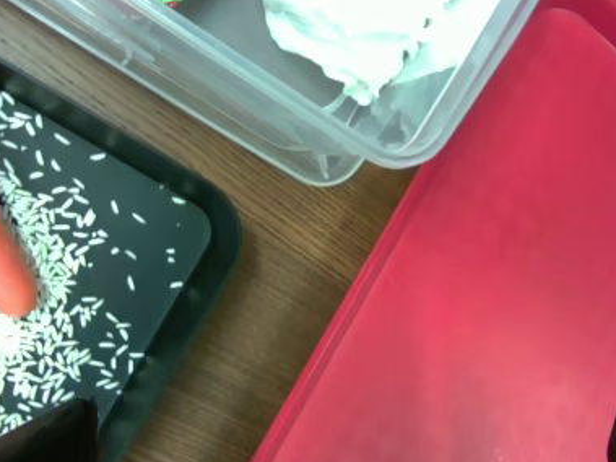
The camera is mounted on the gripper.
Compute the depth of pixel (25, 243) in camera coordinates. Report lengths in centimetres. 24.1
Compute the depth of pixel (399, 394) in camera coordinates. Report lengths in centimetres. 28.7
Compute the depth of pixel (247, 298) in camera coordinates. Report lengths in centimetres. 26.7
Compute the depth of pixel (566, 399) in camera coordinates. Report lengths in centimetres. 31.3
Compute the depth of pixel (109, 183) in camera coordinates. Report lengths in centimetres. 24.8
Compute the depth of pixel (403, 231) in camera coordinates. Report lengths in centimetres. 28.3
